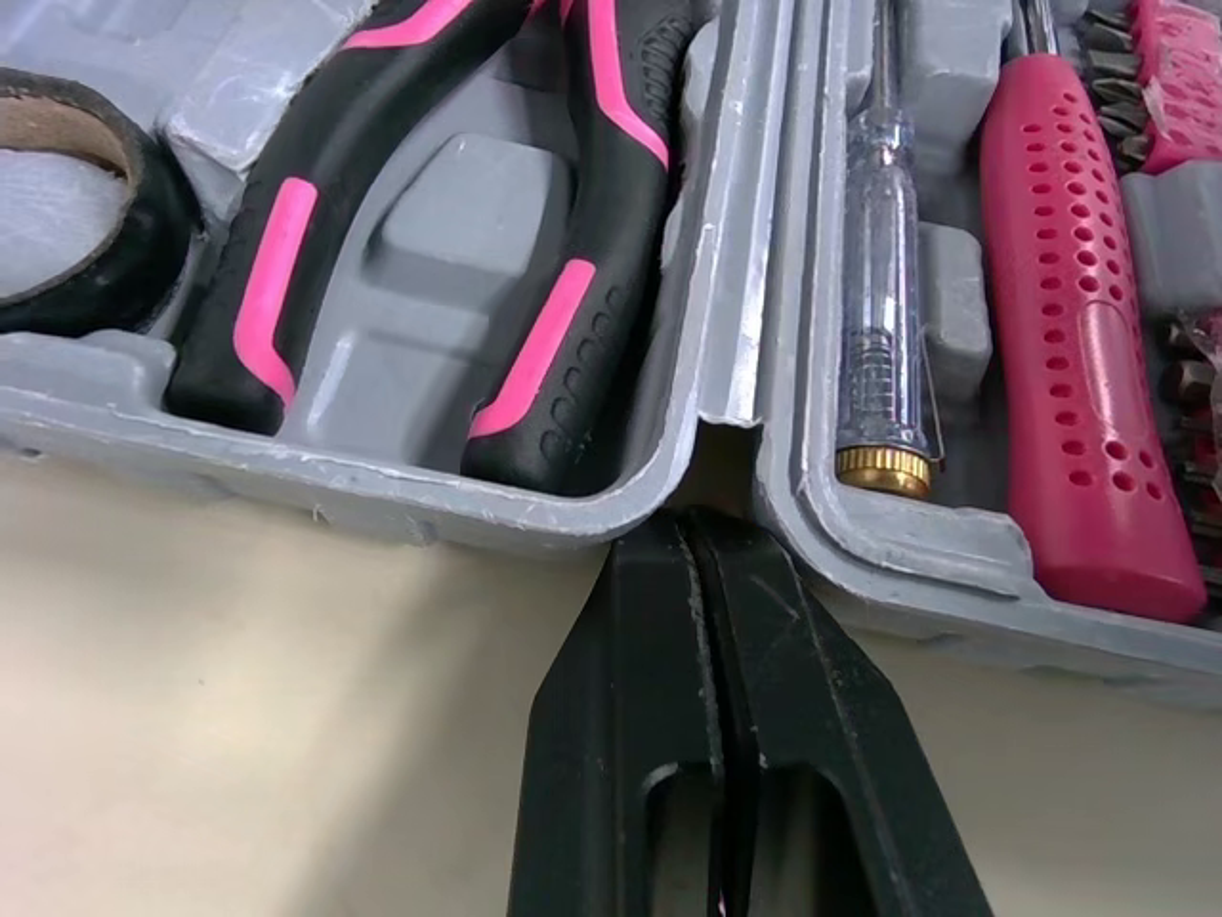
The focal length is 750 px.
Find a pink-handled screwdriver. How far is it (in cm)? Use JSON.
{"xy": [1093, 497], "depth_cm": 8.6}
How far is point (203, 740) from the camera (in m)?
0.09
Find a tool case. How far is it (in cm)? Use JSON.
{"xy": [461, 220], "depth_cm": 10.0}
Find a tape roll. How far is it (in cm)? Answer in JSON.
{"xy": [117, 287], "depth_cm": 8.7}
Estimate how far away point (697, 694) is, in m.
0.06
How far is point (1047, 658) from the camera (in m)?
0.08
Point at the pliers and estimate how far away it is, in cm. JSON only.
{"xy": [243, 348], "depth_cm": 8.1}
